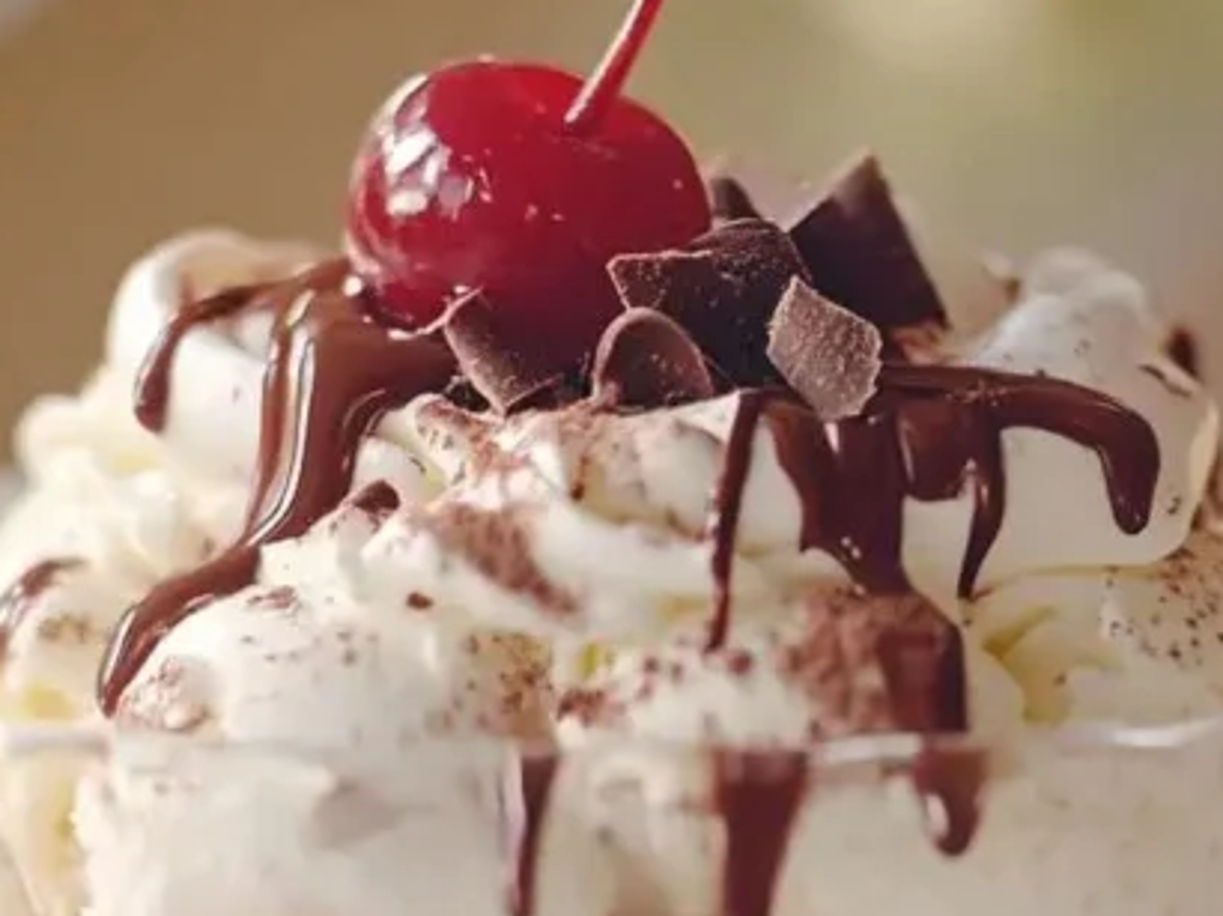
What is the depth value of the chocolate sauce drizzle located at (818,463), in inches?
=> roughly 10.6 inches
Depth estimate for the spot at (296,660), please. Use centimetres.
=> roughly 26.4 centimetres
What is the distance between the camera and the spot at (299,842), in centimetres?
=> roughly 25.7 centimetres
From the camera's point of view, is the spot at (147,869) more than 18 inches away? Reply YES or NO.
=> NO
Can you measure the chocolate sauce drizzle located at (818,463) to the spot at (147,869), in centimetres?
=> roughly 4.0 centimetres
